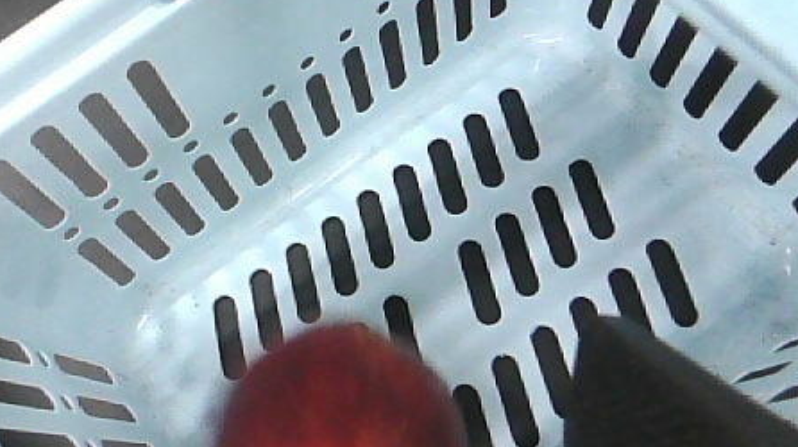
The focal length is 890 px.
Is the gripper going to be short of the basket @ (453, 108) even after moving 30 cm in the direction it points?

Nope

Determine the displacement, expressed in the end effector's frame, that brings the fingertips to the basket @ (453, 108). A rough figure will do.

8 cm right, 4 cm down, 25 cm forward

